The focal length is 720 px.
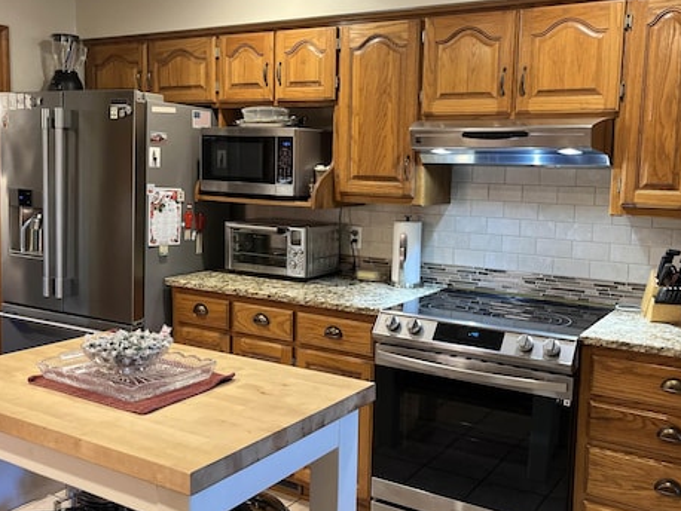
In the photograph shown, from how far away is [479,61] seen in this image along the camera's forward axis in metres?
2.96

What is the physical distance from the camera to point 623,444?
2512 millimetres

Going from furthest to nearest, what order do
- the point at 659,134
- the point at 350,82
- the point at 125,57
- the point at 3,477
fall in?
the point at 125,57 > the point at 350,82 > the point at 659,134 > the point at 3,477

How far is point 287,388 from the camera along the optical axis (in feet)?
5.66

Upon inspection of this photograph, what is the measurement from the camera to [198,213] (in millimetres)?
3730

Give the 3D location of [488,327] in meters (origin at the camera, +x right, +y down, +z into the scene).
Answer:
(0.55, 0.27, 2.68)

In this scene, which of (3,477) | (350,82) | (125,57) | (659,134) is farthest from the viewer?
(125,57)

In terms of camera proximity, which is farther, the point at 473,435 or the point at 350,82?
the point at 350,82

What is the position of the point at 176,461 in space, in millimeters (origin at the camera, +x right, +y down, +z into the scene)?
(-289, 362, 1286)

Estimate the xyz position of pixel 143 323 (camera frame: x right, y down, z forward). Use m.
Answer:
(-0.94, 0.32, 3.47)

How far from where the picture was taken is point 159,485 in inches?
50.5

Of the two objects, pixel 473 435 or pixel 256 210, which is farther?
pixel 256 210

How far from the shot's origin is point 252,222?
373cm

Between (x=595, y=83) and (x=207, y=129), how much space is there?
6.11 ft

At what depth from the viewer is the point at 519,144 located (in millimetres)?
2746

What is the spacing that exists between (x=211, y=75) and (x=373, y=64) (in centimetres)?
95

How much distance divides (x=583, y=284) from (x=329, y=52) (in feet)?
5.11

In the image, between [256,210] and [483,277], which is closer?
[483,277]

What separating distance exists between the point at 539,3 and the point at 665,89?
0.60 metres

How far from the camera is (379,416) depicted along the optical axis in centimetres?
295

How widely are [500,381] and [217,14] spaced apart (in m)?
2.30

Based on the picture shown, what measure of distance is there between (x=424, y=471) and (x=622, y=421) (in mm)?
789

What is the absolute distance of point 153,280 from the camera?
3.50 meters
